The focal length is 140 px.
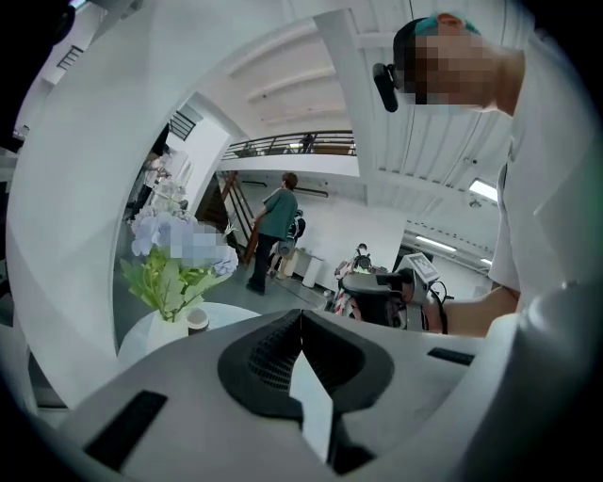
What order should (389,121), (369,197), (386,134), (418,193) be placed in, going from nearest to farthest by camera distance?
(389,121)
(386,134)
(418,193)
(369,197)

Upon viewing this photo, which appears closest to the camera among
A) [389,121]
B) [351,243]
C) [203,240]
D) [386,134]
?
[203,240]

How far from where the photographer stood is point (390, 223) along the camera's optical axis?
9.919 ft

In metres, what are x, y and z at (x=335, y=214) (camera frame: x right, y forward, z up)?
(0.915, 3.598, 0.675)

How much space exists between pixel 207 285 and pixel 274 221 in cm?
170.6

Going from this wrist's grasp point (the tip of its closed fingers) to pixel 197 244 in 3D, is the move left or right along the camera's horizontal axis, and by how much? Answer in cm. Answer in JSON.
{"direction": "left", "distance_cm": 12.6}

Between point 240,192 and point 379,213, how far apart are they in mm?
3626

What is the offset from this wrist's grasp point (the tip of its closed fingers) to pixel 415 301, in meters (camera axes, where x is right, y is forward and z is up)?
(0.176, 0.070, -0.045)

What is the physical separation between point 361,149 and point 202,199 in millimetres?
2390

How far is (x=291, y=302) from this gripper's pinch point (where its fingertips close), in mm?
2154

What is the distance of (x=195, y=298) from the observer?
162mm

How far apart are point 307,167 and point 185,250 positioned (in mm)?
3073

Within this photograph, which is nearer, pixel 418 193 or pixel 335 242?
pixel 418 193

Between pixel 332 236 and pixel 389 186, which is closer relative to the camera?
pixel 389 186

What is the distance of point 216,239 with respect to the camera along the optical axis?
0.590 ft

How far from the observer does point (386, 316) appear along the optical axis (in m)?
0.21

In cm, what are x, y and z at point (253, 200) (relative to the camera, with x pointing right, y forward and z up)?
(-157.5, 461.4, 133.0)

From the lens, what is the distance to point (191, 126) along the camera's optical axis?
11.170ft

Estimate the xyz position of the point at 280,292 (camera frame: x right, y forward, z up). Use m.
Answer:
(-0.339, 2.308, -0.880)

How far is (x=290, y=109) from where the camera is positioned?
4575mm

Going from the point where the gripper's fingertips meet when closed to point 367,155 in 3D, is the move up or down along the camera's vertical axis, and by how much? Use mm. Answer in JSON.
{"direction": "up", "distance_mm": 1257}

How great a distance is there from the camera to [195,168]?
6.689 feet

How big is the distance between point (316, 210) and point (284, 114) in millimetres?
4806

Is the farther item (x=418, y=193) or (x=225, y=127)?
(x=225, y=127)

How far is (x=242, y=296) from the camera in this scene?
167.2cm

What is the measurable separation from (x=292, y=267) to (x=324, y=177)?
7.279 feet

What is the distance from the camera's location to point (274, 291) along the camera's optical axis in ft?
7.35
